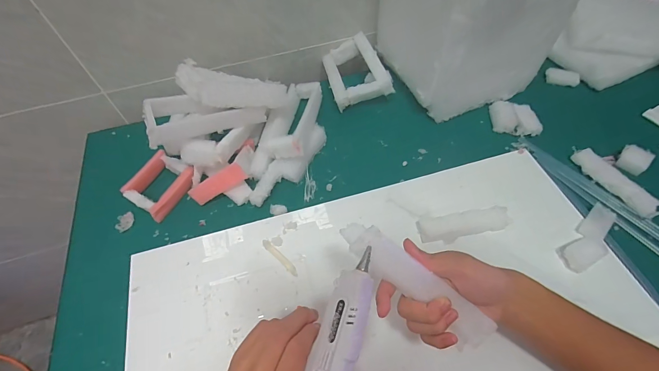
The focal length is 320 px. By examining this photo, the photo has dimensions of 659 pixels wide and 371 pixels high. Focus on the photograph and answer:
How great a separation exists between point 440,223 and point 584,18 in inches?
20.96

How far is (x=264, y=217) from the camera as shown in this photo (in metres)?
0.456

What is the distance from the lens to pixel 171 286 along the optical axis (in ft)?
1.308

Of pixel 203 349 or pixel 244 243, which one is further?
pixel 244 243

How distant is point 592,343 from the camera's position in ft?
0.970

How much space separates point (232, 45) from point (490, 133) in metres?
0.473

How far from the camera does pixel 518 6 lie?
1.403 ft

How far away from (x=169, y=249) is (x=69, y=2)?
36.8 cm

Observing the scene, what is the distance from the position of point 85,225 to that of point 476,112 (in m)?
0.644

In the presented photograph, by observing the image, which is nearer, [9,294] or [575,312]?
[575,312]

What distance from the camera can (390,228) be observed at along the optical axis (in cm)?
43.2

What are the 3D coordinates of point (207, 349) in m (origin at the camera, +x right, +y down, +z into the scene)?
(-0.139, 0.186, 0.359)

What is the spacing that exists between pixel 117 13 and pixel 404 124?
0.472 m

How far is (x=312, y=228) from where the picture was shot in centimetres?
43.6

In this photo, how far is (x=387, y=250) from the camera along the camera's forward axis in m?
0.276

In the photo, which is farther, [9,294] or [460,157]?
[9,294]

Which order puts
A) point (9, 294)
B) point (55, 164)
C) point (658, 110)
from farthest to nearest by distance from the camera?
point (9, 294)
point (55, 164)
point (658, 110)

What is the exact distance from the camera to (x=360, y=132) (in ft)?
1.794

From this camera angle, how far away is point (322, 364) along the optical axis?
239mm

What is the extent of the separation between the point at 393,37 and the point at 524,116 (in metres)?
0.260

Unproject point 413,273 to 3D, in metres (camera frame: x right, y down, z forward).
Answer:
(0.075, 0.078, 0.281)

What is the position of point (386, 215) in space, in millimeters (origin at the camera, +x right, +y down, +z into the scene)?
(80, 42, 443)

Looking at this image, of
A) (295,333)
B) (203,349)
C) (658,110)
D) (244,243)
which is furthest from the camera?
(658,110)
